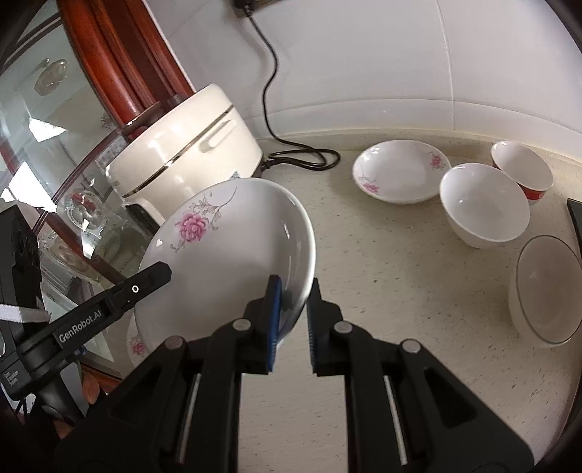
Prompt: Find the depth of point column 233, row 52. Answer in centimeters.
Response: About 29.7 cm from the camera.

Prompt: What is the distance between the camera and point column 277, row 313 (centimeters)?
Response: 9.3 cm or so.

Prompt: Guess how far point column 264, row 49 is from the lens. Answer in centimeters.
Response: Estimated at 27.7 cm.

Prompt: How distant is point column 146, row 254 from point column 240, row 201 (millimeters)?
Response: They're about 97 mm apart.

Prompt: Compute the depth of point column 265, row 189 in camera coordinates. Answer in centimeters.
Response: It's 15.2 cm away.

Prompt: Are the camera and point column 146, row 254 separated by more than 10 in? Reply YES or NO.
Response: NO

